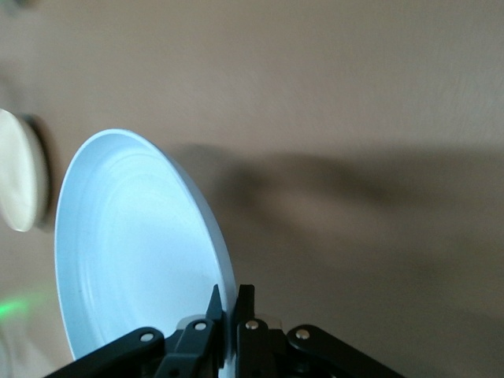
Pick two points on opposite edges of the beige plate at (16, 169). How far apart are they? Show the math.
Physical span ≈ 19.0 cm
Edge pixels: (26, 114), (26, 231)
Apparent span = 231 - 114 = 117 px
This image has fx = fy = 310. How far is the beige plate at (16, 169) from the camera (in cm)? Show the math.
Distance from the camera = focal length × physical span / apparent span = 310 × 19.0 / 117 = 50.3 cm
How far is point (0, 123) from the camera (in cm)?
48.8
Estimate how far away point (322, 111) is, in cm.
19.8
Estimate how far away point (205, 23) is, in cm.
24.5
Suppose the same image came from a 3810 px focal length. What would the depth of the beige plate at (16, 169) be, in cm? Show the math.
Distance from the camera = focal length × physical span / apparent span = 3810 × 19.0 / 117 = 618.7 cm
